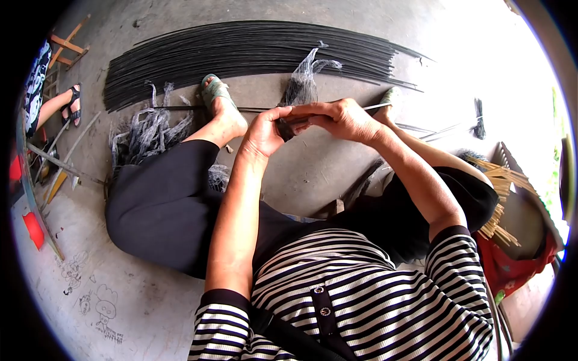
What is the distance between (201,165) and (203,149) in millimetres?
42

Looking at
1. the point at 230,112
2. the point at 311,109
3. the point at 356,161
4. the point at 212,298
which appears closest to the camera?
the point at 212,298

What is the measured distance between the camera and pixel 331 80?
0.517 meters

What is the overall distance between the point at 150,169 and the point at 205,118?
0.979 ft

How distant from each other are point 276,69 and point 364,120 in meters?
0.364

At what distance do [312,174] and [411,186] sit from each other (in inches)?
15.53

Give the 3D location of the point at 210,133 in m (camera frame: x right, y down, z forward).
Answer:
(-0.199, -0.116, 0.422)

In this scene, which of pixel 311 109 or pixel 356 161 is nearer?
pixel 311 109

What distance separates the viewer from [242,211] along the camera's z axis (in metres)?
0.303

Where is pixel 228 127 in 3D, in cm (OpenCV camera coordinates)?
(-16.6, -13.9, 46.0)

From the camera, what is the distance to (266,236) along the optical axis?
377 mm

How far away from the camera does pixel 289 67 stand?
1.632 feet

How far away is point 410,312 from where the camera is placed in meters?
0.135

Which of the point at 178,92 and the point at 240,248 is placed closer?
the point at 240,248

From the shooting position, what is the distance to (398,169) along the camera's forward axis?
0.280m

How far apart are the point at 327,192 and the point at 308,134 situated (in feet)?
0.736

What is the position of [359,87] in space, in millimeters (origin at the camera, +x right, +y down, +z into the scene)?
(226, -306, 529)

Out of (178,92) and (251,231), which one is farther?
(178,92)

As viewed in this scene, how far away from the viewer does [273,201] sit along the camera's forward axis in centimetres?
68.0

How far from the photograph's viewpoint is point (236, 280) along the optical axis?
246 millimetres

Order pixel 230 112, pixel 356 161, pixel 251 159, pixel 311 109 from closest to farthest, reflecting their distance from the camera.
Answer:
pixel 311 109 < pixel 251 159 < pixel 230 112 < pixel 356 161

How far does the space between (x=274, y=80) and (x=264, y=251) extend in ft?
1.551

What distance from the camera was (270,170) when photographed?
63.5 cm
